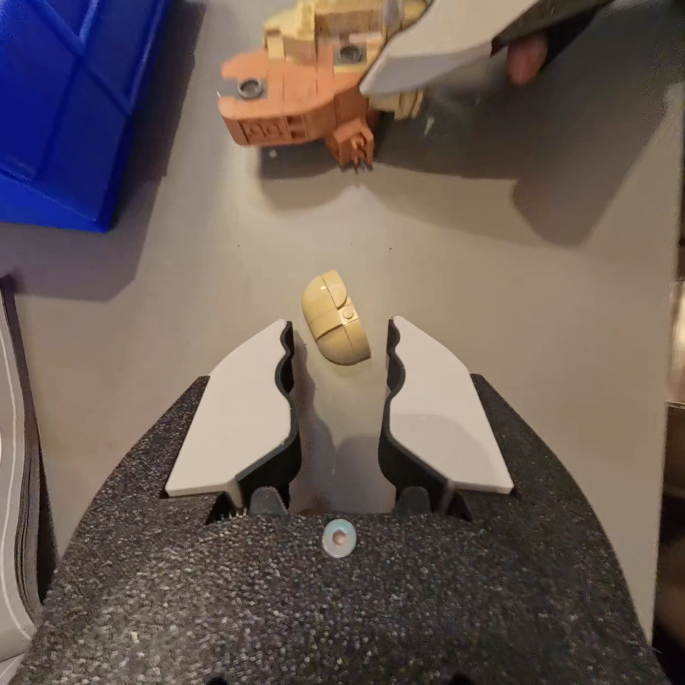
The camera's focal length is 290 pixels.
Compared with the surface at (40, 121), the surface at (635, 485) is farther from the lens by 2.1 cm.
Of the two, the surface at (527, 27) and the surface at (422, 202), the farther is the surface at (422, 202).
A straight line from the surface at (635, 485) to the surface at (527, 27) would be 19.5 cm long.
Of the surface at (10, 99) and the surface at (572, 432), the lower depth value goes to the surface at (10, 99).
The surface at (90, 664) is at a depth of 3.7 cm.
